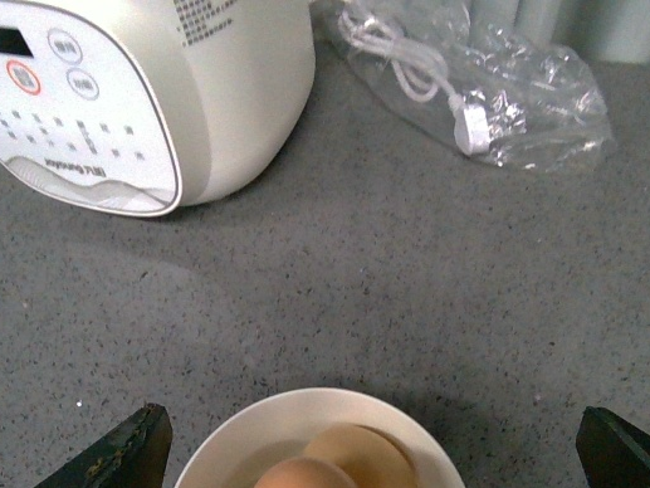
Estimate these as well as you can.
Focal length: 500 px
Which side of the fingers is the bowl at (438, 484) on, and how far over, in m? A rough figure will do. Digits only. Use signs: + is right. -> 0.04
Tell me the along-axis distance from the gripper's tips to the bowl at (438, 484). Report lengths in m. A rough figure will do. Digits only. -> 0.06
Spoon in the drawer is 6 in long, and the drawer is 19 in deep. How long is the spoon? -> The spoon is 6 in long.
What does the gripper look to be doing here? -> Reaching for eggs in a bowl
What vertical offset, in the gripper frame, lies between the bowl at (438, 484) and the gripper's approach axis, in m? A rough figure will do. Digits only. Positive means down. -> 0.09
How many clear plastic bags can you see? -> Just one
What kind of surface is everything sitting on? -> It's a dark grey speckled countertop.
